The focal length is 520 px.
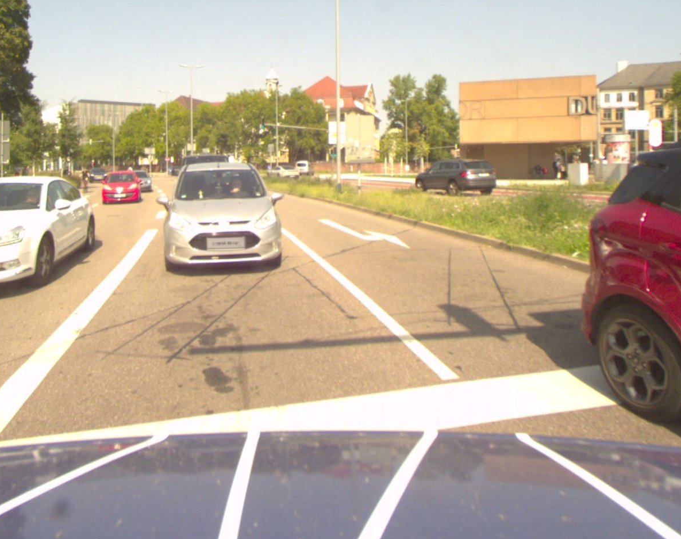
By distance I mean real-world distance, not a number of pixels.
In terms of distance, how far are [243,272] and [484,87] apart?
37010mm

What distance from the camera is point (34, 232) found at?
634 centimetres

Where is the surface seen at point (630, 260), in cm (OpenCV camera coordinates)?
(161, -9, 335)

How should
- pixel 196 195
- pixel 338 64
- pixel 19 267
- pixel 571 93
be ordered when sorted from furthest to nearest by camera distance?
pixel 571 93, pixel 338 64, pixel 196 195, pixel 19 267

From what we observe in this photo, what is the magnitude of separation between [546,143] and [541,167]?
194 centimetres

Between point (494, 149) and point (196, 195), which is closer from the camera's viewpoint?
point (196, 195)

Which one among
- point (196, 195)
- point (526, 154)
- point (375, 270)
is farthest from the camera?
point (526, 154)

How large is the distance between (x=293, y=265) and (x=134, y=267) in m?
2.64

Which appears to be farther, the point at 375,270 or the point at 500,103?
the point at 500,103

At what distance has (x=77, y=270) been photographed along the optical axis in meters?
8.19

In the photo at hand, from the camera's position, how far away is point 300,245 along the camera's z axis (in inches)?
413

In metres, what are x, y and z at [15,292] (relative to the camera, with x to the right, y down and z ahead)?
(-3.89, 0.31, 5.86)

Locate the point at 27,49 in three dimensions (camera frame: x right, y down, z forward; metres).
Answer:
(-22.26, -15.27, 32.09)

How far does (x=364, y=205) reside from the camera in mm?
15898

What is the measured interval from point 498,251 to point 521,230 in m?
0.52

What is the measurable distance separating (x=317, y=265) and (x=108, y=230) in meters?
7.13

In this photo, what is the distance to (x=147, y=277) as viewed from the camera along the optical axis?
7693 mm

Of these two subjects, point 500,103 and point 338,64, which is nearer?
point 338,64

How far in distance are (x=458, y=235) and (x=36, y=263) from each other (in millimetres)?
7534

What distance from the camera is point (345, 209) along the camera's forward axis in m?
17.4

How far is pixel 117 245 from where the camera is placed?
35.0 feet

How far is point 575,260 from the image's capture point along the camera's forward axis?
380 cm

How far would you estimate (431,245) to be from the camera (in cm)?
1042
